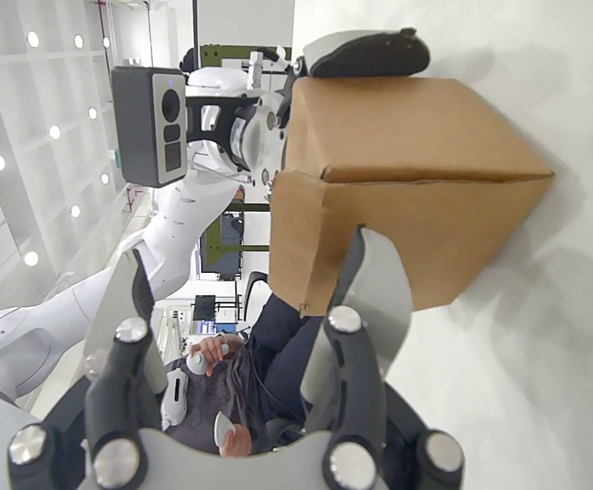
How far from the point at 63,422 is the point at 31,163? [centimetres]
~615.6 centimetres
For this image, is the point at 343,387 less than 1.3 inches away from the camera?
no
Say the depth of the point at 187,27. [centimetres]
The point at 187,27 sits about 563.7 centimetres away.
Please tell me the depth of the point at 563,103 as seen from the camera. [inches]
The camera is 4.4 inches from the point at 563,103.
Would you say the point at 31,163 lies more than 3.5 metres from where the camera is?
yes
